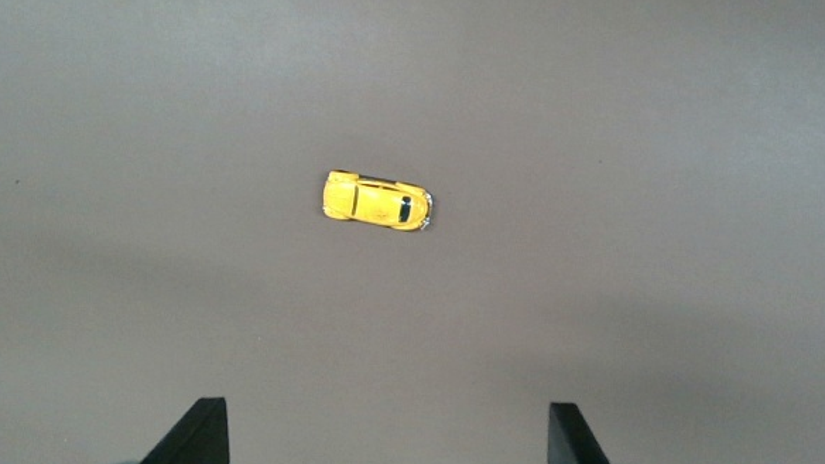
Question: how far is the yellow beetle car near column 399, row 205 in front of gripper along the direction its pointing
I need it in inches. Just the number.
Answer: 14.7

